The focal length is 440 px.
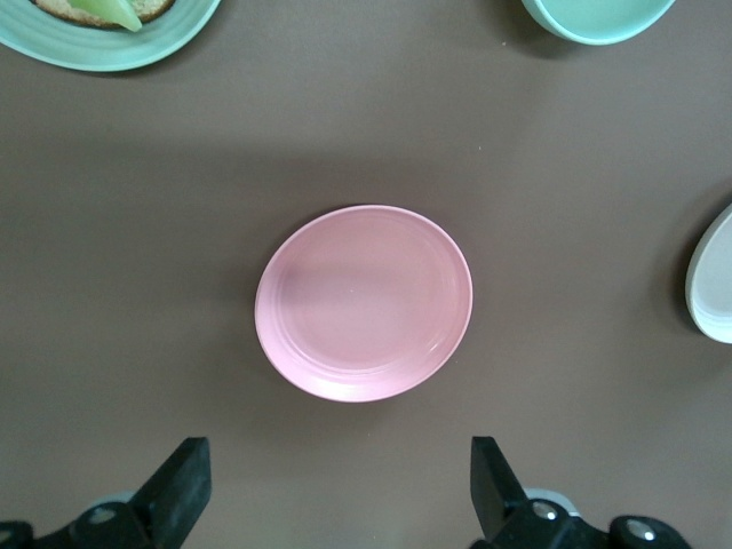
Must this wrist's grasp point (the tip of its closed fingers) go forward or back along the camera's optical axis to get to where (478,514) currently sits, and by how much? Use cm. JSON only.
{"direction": "back", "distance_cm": 2.5}

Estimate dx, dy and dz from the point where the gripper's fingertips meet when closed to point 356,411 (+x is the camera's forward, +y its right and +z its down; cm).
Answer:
(31.1, -0.4, 7.9)

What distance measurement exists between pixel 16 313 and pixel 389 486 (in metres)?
0.420

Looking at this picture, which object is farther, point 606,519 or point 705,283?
point 606,519

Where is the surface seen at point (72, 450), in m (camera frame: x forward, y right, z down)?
(0.430, -0.291, 0.167)

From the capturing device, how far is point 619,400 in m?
0.542

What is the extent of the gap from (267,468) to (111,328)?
0.222 metres

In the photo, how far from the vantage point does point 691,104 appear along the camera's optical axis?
0.403 metres

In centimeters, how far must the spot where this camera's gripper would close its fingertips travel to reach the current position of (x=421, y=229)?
25.4

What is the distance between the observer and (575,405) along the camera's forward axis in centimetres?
53.2

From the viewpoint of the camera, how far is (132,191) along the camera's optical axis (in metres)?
0.347

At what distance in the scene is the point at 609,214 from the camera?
1.420 ft

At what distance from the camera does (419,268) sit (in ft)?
1.367

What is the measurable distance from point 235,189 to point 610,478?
60.8 cm

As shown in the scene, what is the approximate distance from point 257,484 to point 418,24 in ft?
1.567

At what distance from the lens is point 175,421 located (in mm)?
439

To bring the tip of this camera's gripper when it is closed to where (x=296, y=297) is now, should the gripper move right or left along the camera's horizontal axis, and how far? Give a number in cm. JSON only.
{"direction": "left", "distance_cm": 5.6}

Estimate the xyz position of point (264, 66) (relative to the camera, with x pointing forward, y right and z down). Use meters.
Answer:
(0.329, -0.078, -0.159)

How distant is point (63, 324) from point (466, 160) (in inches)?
14.79

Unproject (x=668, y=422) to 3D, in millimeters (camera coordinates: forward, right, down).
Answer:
(576, 392, 188)

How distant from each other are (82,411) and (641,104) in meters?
0.586

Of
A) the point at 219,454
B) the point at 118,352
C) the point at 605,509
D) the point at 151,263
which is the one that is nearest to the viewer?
the point at 151,263

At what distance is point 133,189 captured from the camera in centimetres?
34.6

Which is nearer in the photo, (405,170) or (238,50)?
(238,50)

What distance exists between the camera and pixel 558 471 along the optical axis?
22.62 inches

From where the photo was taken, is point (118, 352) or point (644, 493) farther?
point (644, 493)

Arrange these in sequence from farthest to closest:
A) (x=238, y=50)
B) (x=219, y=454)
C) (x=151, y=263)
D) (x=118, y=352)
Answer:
1. (x=219, y=454)
2. (x=118, y=352)
3. (x=151, y=263)
4. (x=238, y=50)
